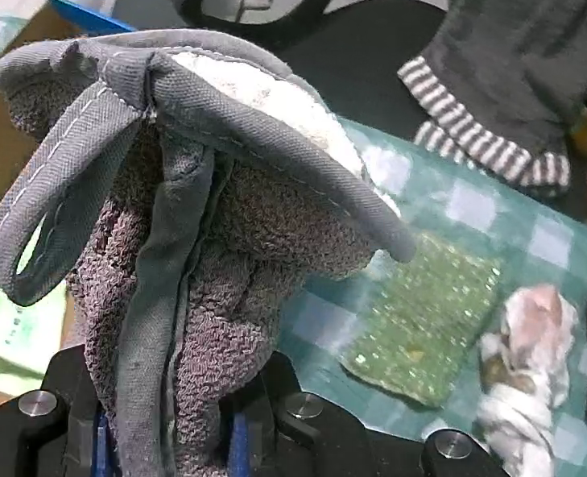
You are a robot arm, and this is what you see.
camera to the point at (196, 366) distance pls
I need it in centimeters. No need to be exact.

9cm

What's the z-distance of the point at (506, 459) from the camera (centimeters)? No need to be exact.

27cm

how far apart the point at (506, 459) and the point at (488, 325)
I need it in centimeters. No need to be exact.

9cm

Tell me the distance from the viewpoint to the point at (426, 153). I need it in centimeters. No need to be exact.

35cm

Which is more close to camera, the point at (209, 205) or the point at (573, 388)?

The point at (209, 205)

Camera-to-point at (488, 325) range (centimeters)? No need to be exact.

32cm

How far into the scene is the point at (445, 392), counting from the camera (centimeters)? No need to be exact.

30cm

